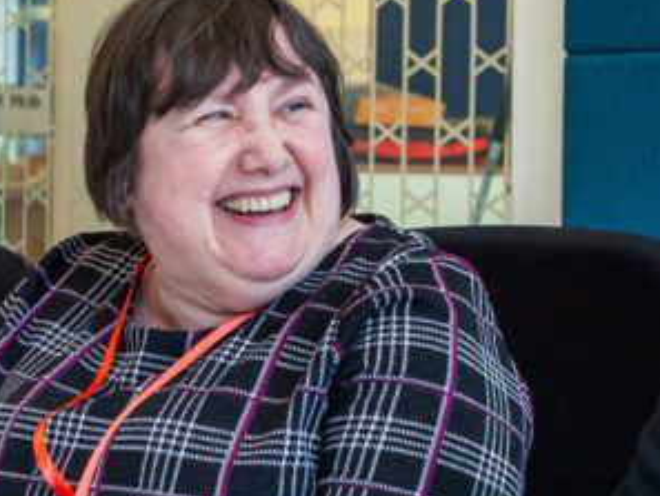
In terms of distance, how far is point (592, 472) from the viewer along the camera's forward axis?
5.01 ft

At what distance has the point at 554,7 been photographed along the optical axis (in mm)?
2427

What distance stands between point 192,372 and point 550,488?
38 cm

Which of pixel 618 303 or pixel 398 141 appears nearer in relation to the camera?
pixel 618 303

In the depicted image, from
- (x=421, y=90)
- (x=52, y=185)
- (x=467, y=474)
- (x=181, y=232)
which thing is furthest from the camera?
(x=52, y=185)

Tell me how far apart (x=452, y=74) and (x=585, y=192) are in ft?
1.22

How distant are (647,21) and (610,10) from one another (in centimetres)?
7

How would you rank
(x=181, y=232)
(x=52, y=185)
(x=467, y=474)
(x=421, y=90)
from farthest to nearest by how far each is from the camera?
(x=52, y=185)
(x=421, y=90)
(x=181, y=232)
(x=467, y=474)

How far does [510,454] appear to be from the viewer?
4.80 ft

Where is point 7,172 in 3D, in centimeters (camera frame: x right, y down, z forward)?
(-70, -16, 339)

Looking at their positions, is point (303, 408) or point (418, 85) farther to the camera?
point (418, 85)

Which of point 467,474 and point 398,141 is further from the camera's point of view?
point 398,141

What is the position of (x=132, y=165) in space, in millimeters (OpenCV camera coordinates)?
(-221, -92, 1739)

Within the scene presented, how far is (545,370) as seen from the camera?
1.58 m

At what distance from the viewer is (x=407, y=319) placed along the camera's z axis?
58.5 inches

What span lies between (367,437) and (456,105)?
1252mm

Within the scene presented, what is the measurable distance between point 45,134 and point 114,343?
174cm

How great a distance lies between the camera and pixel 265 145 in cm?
167

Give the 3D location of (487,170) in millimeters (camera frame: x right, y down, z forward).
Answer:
(260, -128, 2565)

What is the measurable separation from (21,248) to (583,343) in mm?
2081

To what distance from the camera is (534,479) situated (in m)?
1.57

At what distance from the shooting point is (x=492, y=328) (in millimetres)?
1539

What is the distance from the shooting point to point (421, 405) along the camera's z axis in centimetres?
143
